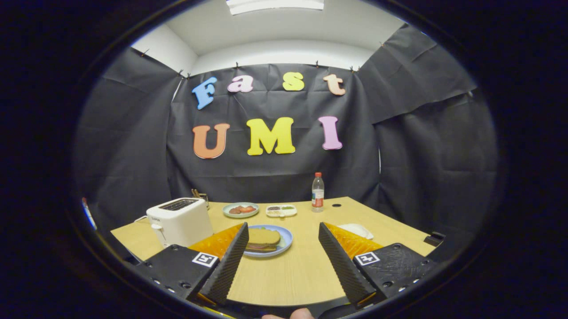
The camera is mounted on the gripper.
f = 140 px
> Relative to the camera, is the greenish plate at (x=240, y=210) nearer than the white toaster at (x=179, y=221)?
no
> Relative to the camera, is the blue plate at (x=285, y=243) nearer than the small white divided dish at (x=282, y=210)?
yes
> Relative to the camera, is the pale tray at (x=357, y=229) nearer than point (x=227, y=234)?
no
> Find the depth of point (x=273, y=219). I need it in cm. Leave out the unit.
61.3
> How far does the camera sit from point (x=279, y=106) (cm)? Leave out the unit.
105.4
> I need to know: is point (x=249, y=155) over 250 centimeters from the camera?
no
